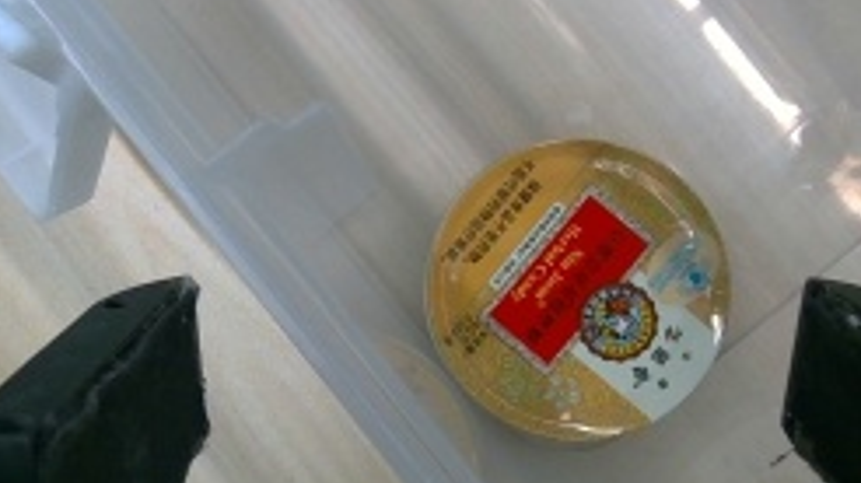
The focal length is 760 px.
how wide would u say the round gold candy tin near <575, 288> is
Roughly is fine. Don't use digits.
Seven centimetres.
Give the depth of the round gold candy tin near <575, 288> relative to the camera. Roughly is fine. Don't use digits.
Seventeen centimetres.
